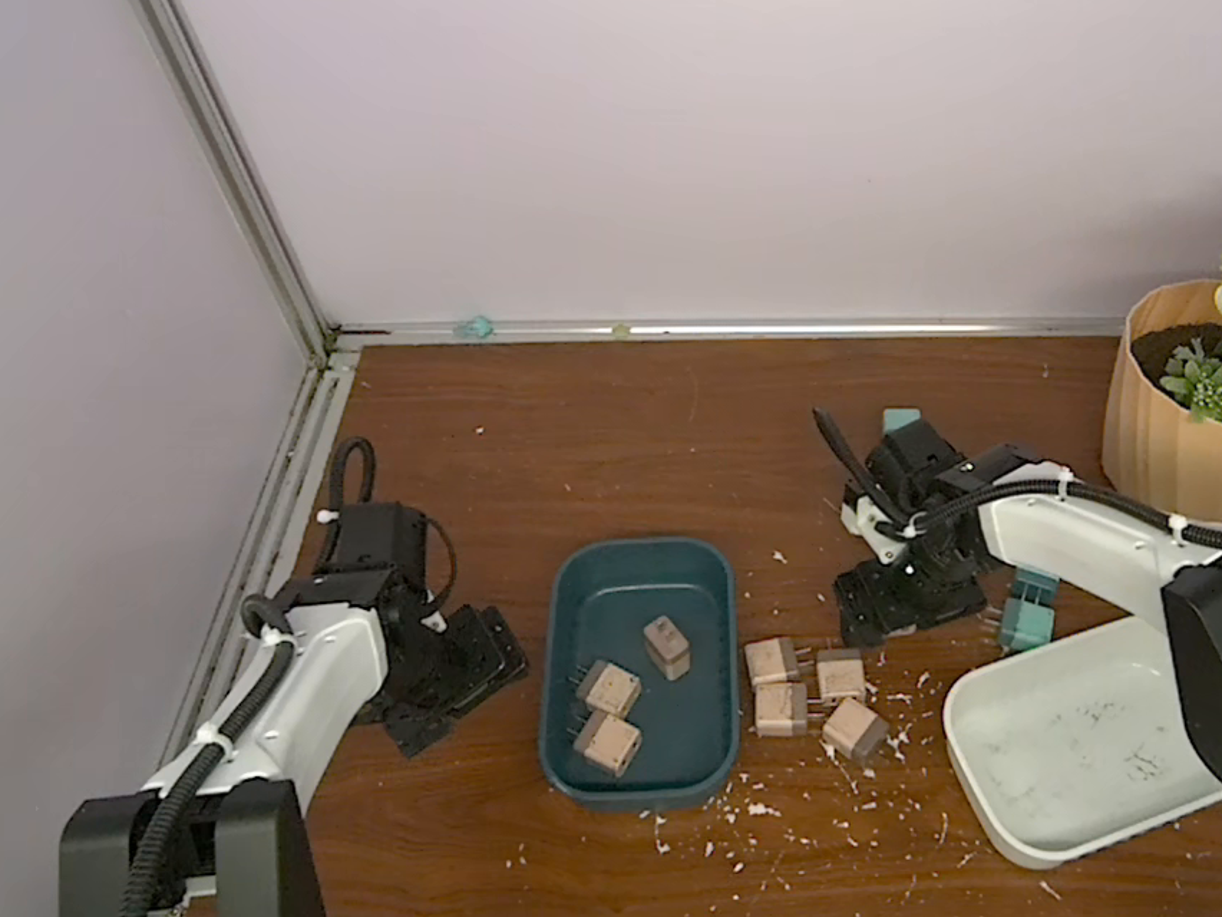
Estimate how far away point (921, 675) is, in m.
0.953
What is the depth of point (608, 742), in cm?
88.3
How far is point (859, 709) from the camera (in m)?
0.908
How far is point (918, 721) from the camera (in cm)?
92.6
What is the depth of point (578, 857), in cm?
85.4
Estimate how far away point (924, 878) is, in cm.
83.9
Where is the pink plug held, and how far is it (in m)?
(608, 685), 0.916 m
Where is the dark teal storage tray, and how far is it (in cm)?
(605, 594), 99.5 cm
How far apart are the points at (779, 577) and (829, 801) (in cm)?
22.5
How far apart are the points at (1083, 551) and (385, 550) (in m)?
0.467
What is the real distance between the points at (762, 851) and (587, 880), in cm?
14.4
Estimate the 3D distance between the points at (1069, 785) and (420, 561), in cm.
56.5
